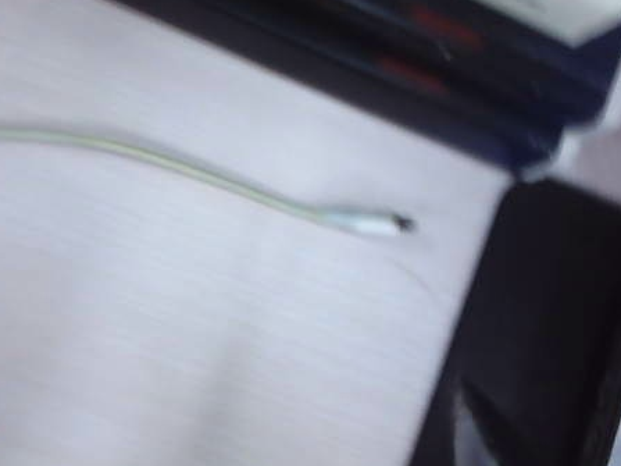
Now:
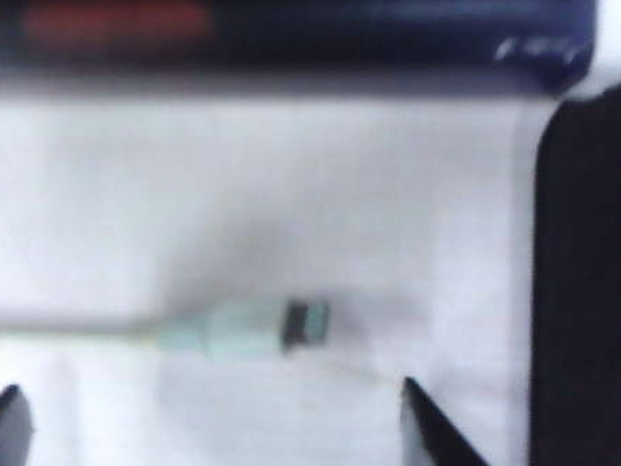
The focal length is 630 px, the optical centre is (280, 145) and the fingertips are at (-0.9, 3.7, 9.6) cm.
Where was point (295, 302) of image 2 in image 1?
[393, 219]
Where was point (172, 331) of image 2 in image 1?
[328, 215]
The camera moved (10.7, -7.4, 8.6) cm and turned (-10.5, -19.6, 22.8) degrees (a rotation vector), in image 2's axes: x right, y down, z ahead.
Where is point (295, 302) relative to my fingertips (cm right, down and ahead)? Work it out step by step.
Same point in image 1: (393, 219)
Lens distortion: small
With the camera's turn undone = (393, 219) rotated by (10.5, 19.6, -22.8) degrees = (635, 4)
Shift in x = 635 - 295 = 340 px
Pixels from centre = 635 - 280 = 355 px
Depth = (focal length * move right - pixels from centre * move ahead) / shift = (630 * 10.7 - 355 * 8.6) / 340 = (6741 - 3053) / 340 = 3688 / 340 = 10.8 cm
Right of the camera = (x - centre x) * depth / focal length = (295 - 280) * 10.8 / 630 = 0.3 cm
Down from the camera = (y - centre y) * depth / focal length = (302 - 145) * 10.8 / 630 = 2.7 cm
Offset = (right, down, depth) - fingertips = (0.3, 2.7, 10.8) - (-0.9, 3.7, 9.6) = (1.2, -1.0, 1.2) cm
Between the fingers? no
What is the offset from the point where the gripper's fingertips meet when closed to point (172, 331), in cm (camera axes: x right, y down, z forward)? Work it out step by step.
Same point in image 1: (328, 215)
Lens distortion: small
With the camera's turn undone = (328, 215) rotated by (10.5, 19.6, -22.8) degrees = (557, 30)
Shift in x = 557 - 172 = 385 px
Pixels from centre = 557 - 280 = 277 px
Depth = (focal length * move right - pixels from centre * move ahead) / shift = (630 * 10.7 - 277 * 8.6) / 385 = (6741 - 2382.2) / 385 = 4358.8 / 385 = 11.3 cm
Right of the camera = (x - centre x) * depth / focal length = (172 - 280) * 11.3 / 630 = -1.9 cm
Down from the camera = (y - centre y) * depth / focal length = (331 - 145) * 11.3 / 630 = 3.3 cm
Offset = (right, down, depth) - fingertips = (-1.9, 3.3, 11.3) - (-0.9, 3.7, 9.6) = (-1.0, -0.4, 1.7) cm
Between the fingers? no
